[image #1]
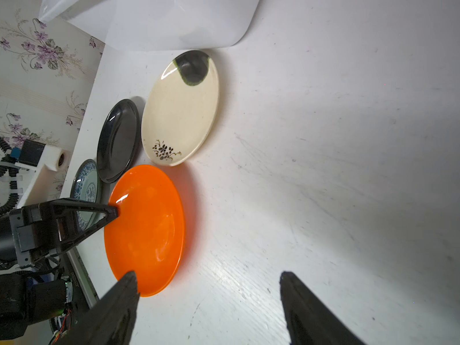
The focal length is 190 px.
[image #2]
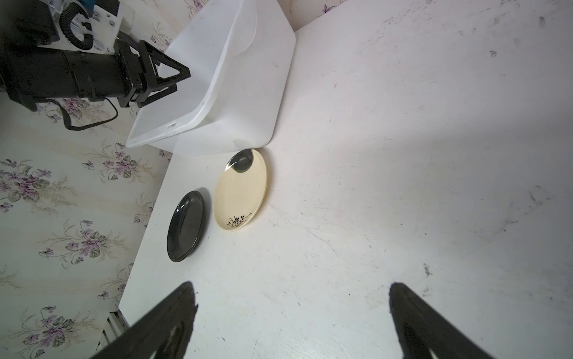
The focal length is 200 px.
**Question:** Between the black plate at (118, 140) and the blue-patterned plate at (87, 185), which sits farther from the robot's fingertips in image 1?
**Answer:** the blue-patterned plate

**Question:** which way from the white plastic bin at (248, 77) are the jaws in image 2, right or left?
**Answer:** right

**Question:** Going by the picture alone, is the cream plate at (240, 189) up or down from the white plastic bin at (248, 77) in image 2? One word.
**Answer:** down

